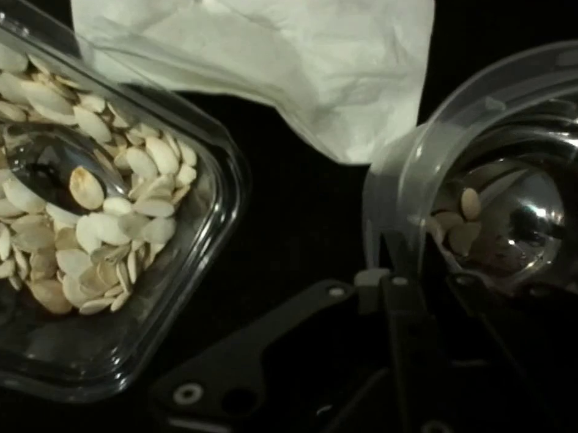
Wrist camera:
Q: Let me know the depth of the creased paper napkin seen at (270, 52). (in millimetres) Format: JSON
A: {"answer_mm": 220}
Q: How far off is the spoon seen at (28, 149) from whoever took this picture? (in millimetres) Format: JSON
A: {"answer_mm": 198}
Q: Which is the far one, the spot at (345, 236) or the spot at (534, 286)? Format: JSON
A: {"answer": "spot at (345, 236)"}
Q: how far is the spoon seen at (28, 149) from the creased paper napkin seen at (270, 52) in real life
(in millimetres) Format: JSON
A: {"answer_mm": 115}
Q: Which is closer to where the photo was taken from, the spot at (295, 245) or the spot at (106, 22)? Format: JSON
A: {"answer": "spot at (106, 22)"}
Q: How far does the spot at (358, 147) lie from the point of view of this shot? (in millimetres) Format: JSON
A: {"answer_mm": 251}
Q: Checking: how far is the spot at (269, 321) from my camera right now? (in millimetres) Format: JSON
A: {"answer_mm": 109}
